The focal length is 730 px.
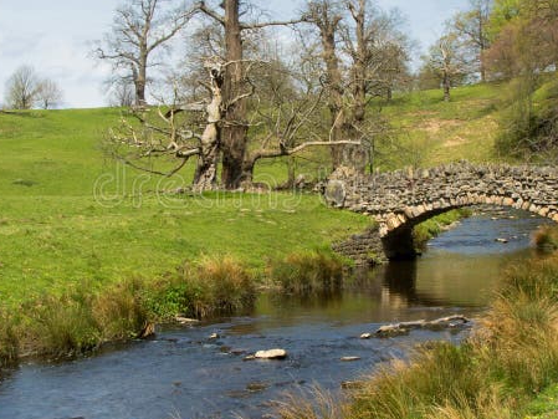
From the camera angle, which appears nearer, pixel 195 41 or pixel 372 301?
pixel 372 301

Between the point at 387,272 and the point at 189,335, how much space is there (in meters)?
11.7

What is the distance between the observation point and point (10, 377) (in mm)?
13028

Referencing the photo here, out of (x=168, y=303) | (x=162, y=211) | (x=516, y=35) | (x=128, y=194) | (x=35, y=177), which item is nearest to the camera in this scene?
(x=168, y=303)

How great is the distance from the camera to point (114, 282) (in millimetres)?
17840

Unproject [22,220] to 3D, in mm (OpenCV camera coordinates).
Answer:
(-7871, 332, 22613)

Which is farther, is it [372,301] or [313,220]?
[313,220]

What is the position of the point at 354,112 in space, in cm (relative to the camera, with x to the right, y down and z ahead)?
(372, -477, 3576)

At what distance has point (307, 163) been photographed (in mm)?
44567

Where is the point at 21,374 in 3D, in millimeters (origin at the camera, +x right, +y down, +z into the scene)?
(-4563, 2922, 13184)

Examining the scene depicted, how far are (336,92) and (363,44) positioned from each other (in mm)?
3603

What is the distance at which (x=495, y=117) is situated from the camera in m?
56.8

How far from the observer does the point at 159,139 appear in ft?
105

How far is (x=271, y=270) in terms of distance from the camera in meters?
21.9

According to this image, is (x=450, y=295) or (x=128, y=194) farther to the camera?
(x=128, y=194)

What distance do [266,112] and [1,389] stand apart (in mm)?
27086

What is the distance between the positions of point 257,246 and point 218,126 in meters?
7.84

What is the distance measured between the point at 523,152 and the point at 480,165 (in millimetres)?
22797

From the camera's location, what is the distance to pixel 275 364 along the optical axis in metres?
13.7

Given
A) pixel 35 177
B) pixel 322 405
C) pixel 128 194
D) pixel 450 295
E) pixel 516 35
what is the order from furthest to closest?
pixel 516 35 → pixel 35 177 → pixel 128 194 → pixel 450 295 → pixel 322 405

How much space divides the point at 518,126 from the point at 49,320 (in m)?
40.5

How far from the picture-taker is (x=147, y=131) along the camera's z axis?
103 ft

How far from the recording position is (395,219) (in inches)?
1124
